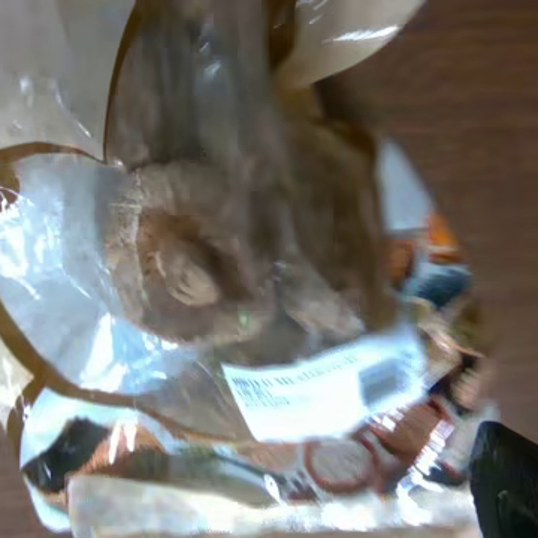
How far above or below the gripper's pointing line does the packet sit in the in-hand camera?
up by 2.4 centimetres
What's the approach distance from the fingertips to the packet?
2.5 centimetres
